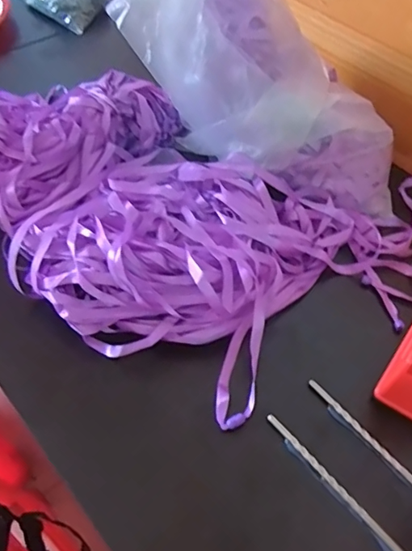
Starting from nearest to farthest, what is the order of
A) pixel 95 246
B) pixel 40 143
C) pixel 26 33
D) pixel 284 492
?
1. pixel 284 492
2. pixel 95 246
3. pixel 40 143
4. pixel 26 33

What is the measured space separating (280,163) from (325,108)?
6.8cm

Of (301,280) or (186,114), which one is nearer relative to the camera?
(301,280)

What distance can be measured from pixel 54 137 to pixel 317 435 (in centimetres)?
41.8

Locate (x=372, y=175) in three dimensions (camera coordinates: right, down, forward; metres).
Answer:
(0.179, -0.106, 0.541)

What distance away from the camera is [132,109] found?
619 mm

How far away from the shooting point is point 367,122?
1.738 ft

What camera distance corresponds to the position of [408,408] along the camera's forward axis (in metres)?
0.394

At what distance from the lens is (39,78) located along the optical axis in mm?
888

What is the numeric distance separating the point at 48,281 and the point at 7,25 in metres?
0.572

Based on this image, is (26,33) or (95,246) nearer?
(95,246)

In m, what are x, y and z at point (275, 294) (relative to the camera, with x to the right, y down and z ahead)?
(0.066, 0.018, 0.469)

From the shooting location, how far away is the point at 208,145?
0.575 metres

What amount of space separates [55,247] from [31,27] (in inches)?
21.29

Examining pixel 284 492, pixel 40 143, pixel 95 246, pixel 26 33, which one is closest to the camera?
pixel 284 492

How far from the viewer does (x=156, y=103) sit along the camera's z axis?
2.041ft

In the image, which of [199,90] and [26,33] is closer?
[199,90]

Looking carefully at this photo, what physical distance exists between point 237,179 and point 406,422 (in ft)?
0.928

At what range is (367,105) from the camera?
550mm

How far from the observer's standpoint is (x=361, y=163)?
20.91 inches

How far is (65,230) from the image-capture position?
46.4 cm

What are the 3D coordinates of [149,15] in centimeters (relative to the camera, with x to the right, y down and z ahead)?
(-5.3, -25.2, 51.5)

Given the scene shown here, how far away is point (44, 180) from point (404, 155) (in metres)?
0.442
